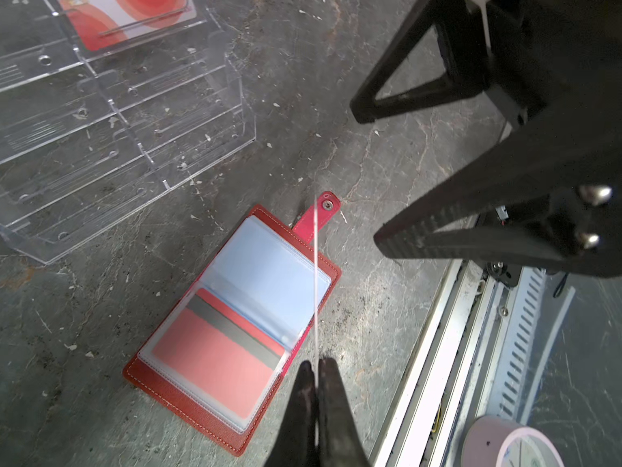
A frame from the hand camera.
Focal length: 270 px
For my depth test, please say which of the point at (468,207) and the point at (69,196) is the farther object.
The point at (69,196) is farther.
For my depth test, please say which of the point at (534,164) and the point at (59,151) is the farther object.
The point at (59,151) is farther.
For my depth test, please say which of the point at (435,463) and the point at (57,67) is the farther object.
The point at (435,463) is farther.
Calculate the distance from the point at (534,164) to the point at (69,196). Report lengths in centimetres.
Best guess: 30 centimeters.
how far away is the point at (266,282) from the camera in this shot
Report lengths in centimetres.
Around 24 centimeters.
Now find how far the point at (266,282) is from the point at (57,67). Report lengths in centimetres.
About 20 centimeters apart.
